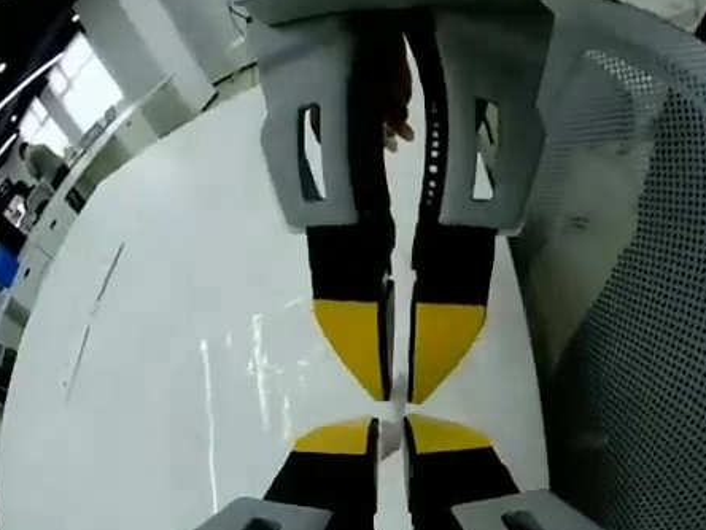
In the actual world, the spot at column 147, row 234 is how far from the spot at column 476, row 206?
548mm
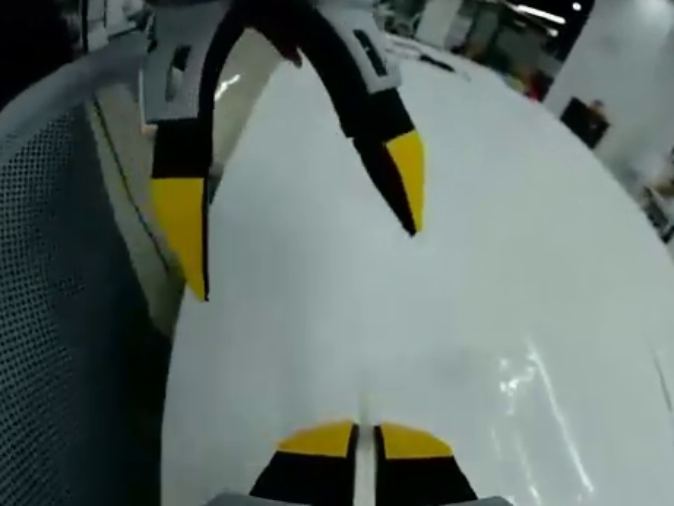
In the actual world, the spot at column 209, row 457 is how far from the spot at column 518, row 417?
215mm
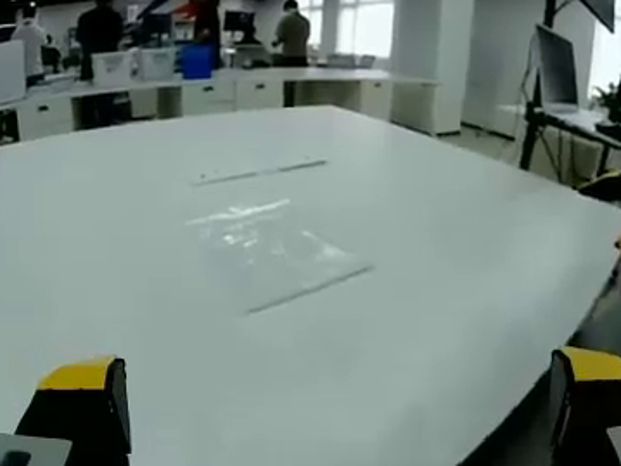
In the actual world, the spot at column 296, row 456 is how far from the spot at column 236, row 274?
230mm
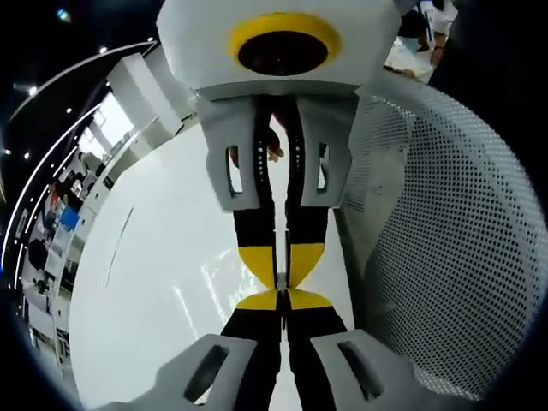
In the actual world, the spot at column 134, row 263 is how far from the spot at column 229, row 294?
283mm
